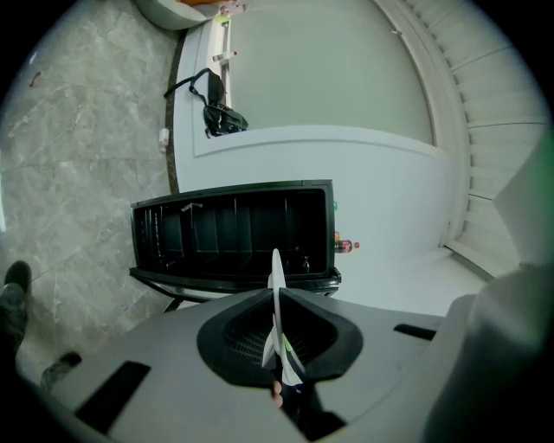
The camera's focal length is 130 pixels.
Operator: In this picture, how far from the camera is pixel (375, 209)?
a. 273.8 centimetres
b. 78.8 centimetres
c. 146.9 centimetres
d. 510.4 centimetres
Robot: b
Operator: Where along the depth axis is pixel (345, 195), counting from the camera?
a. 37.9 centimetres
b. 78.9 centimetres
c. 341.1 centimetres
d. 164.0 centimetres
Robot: b
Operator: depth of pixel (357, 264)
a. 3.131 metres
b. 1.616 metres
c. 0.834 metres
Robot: c
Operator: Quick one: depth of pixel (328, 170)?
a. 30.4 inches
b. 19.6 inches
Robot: a
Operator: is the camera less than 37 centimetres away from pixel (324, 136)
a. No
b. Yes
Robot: a
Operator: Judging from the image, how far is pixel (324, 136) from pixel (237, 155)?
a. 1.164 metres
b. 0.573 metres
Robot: b
